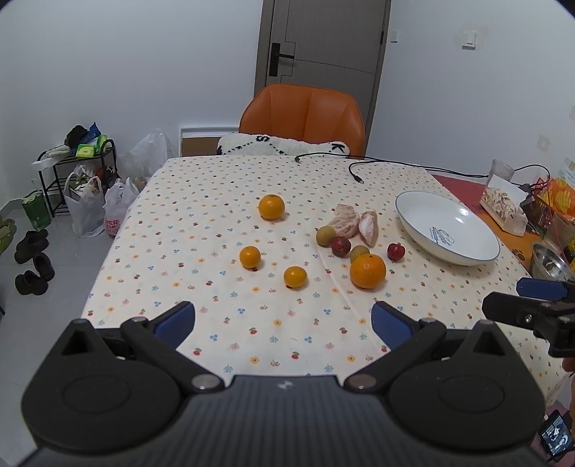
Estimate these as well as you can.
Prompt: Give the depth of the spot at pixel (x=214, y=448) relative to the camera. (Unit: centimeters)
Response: It's about 3.8 centimeters away.

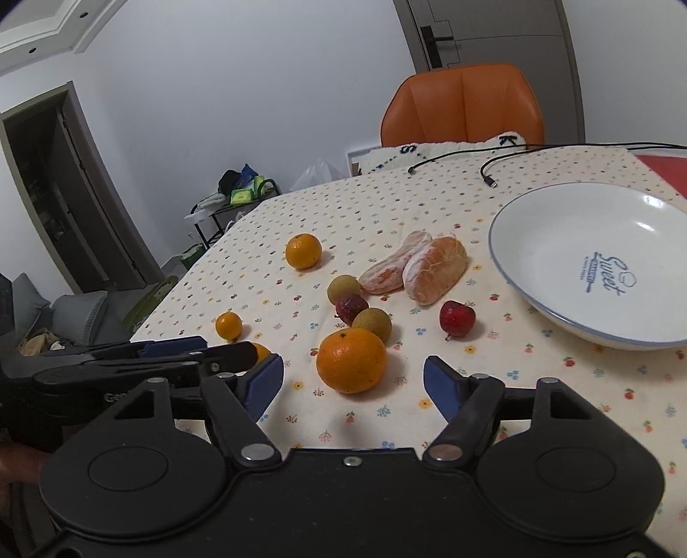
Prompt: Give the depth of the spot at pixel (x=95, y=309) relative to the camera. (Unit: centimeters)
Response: It's about 114.1 centimeters away.

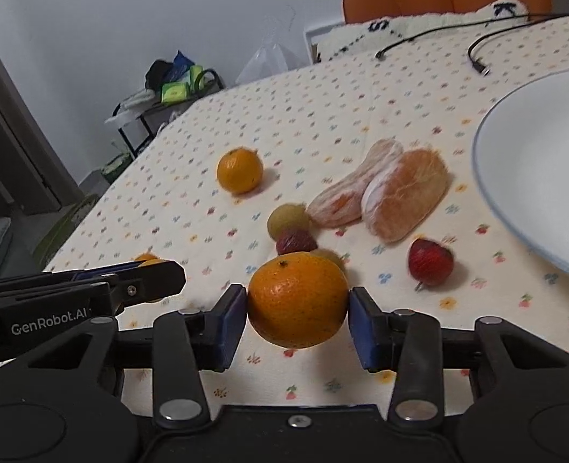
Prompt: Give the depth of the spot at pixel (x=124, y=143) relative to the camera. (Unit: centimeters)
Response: It's about 212.5 centimeters away.

